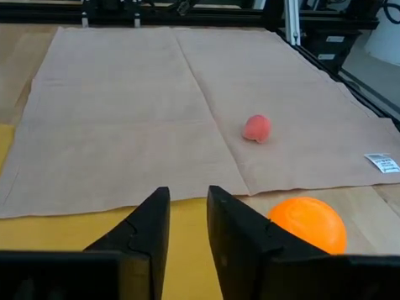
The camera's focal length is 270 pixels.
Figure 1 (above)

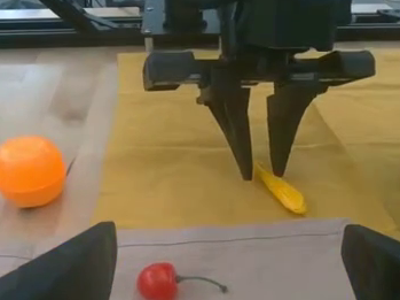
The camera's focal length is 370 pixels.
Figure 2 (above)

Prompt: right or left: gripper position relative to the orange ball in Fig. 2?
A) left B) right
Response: B

